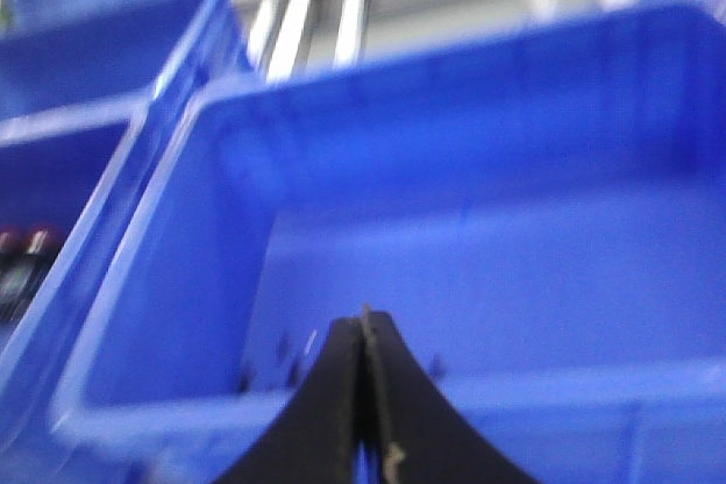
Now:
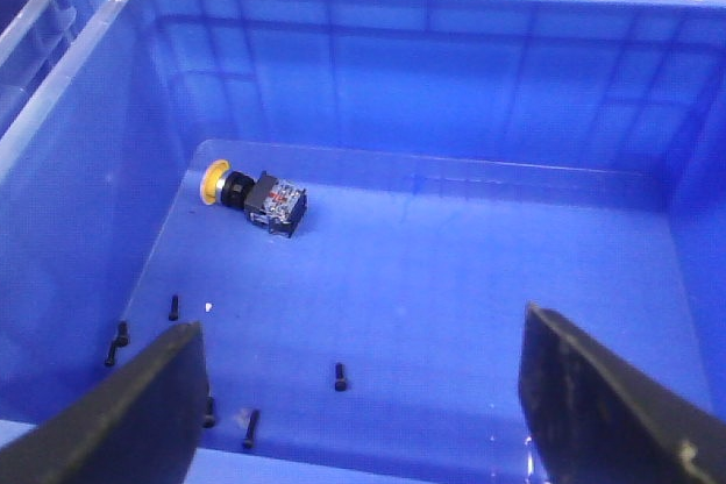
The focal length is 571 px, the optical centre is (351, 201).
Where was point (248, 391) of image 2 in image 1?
hidden
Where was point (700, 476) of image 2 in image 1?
on the gripper
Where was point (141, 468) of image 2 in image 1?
on the gripper
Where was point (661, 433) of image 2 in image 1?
on the gripper
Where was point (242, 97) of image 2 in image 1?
[299, 173]
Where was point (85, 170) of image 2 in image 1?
[189, 247]
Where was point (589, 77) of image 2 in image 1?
[585, 80]
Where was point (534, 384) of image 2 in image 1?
on the gripper
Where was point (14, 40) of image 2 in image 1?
[120, 162]
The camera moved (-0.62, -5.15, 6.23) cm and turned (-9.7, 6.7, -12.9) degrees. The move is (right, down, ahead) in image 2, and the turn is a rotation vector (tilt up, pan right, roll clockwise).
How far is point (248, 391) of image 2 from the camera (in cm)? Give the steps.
Same point in image 1: hidden, so can't triangulate
Depth ≈ 37.9 cm
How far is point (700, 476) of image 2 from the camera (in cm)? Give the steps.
Same point in image 1: it moves with the camera, so can't triangulate
Depth ≈ 6.1 cm
